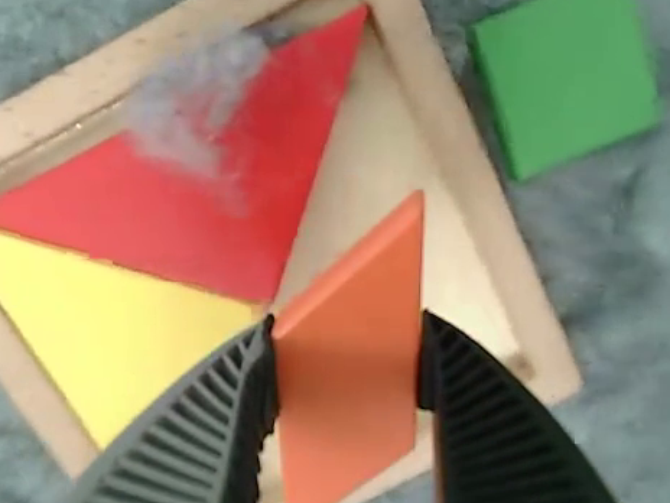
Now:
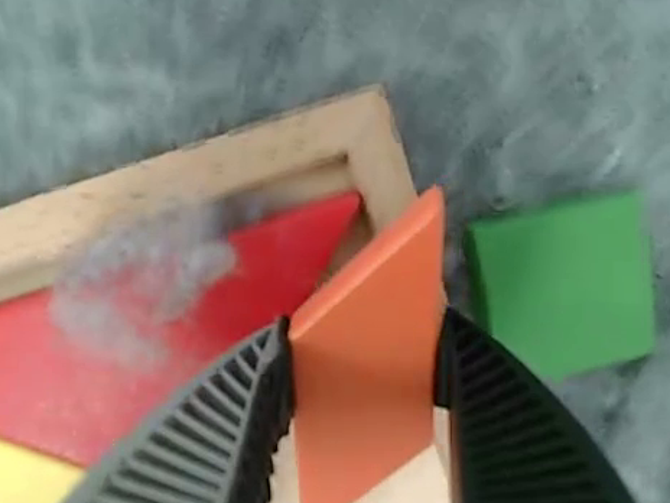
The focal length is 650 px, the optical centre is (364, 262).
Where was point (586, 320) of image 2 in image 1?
[594, 100]
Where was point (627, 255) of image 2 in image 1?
[626, 31]
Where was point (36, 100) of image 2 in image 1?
out of view
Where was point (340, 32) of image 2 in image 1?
out of view
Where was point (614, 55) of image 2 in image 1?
out of view
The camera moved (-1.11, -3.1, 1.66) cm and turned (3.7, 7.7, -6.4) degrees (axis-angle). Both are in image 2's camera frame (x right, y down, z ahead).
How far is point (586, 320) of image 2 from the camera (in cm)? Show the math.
In image 1: (594, 100)
Lens distortion: small
With the camera's turn undone = (594, 100) rotated by (-3.7, -7.7, 6.4) degrees = (511, 170)
Parallax in y = 170 - 320 = -150 px
Pixels from centre = 170 - 262 = -92 px
Depth = (focal length * move down - pixels from centre * move ahead) / parallax = (650 * (-3.1) - (-92) * 1.66) / (-150) = (-2015 - (-152.72)) / (-150) = -1862.28 / (-150) = 12.4 cm
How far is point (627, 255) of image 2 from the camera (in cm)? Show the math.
In image 1: (626, 31)
Lens distortion: small
With the camera's turn undone = (626, 31) rotated by (-3.7, -7.7, 6.4) degrees = (545, 110)
Parallax in y = 110 - 255 = -145 px
Pixels from centre = 110 - 262 = -152 px
Depth = (focal length * move down - pixels from centre * move ahead) / parallax = (650 * (-3.1) - (-152) * 1.66) / (-145) = (-2015 - (-252.32)) / (-145) = -1762.68 / (-145) = 12.2 cm
